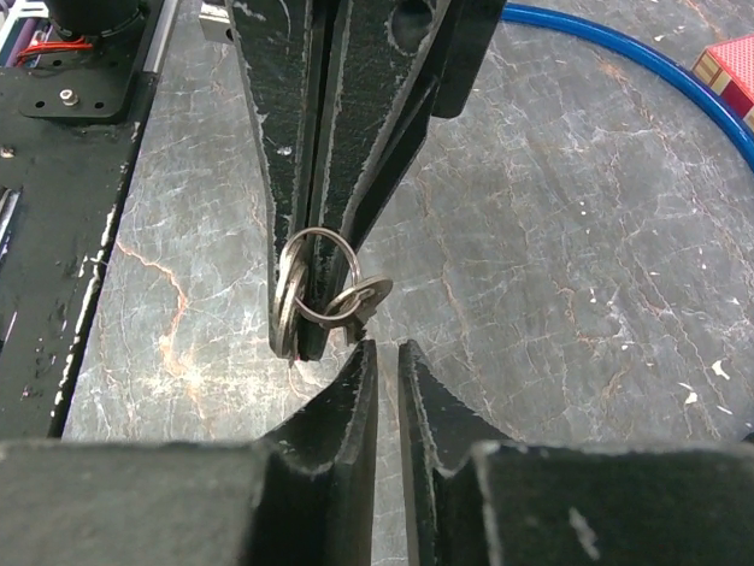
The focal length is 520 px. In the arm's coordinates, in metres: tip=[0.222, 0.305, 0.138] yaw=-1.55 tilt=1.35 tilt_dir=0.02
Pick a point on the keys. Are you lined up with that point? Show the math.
Keys: pixel (363, 295)
Where the gripper would land, going straight down: (381, 436)
Offset right in the image ≈ -0.007 m
Offset up in the image ≈ -0.001 m
Image right, in the arm's axes = (cos(yaw), sin(yaw)) = (cos(-1.55), sin(-1.55)) = (0.021, -1.000)
Image up, in the arm's axes = (-sin(yaw), cos(yaw)) = (1.000, 0.021)
Move = offset right × image right + offset up × image up = -0.007 × (0.021, -1.000) + (-0.001) × (1.000, 0.021) = (-0.001, 0.007) m
New position = tip + move = (0.222, 0.305) + (-0.001, 0.007) = (0.221, 0.312) m
Length of the move = √((-0.001)² + 0.007²) = 0.007 m
Lined up (within 0.02 m)? 0.007 < 0.02, so yes
